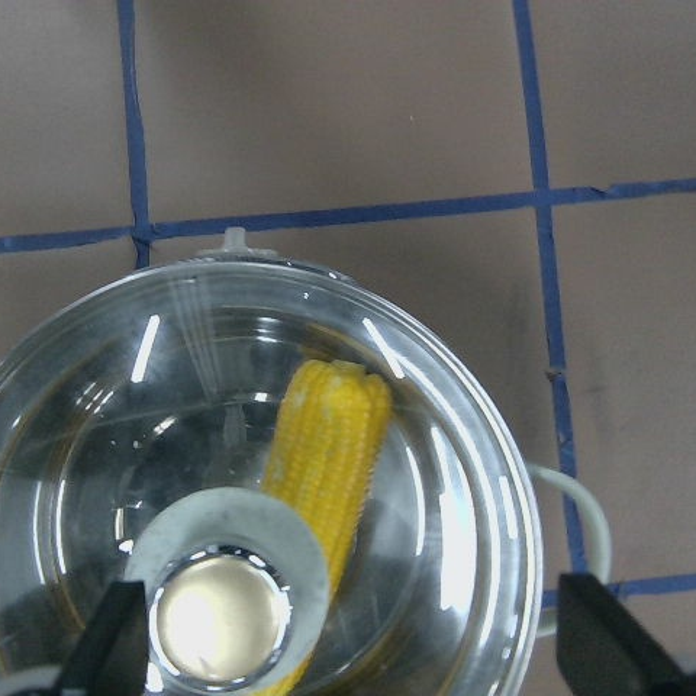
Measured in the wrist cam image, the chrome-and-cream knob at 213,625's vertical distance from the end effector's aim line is 3 cm down.
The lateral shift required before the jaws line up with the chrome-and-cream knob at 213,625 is 4 cm to the left.
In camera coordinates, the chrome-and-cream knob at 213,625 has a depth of 20 cm.
